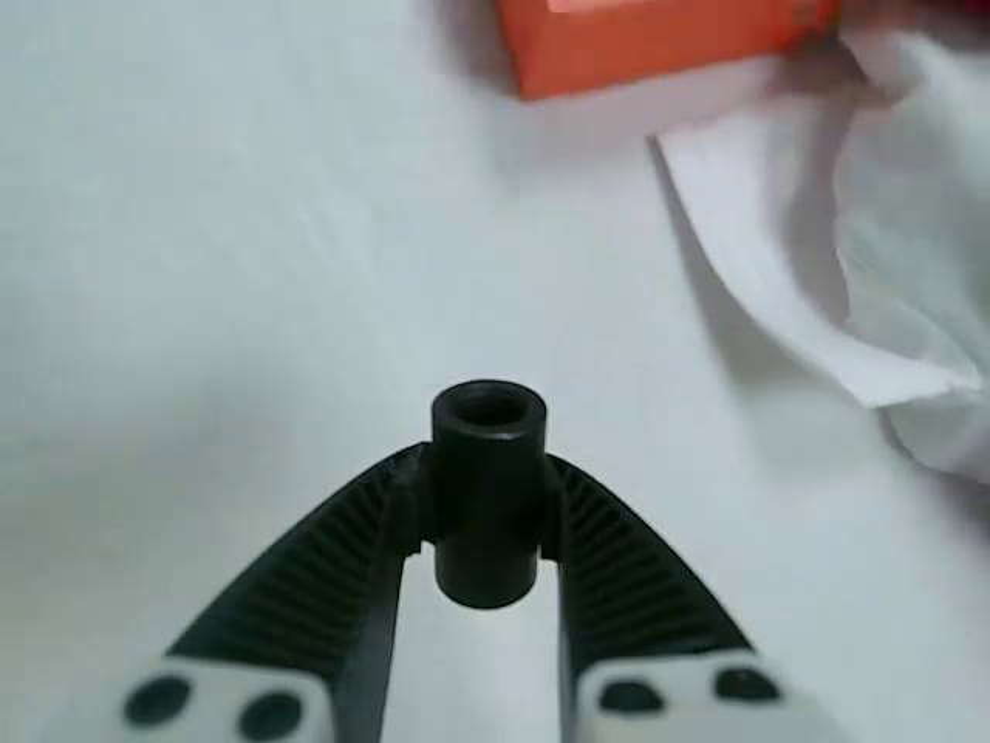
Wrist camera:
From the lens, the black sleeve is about 123 mm away.
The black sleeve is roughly 21 mm across.
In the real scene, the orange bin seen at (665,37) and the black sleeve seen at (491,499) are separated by 153 mm, point to point.
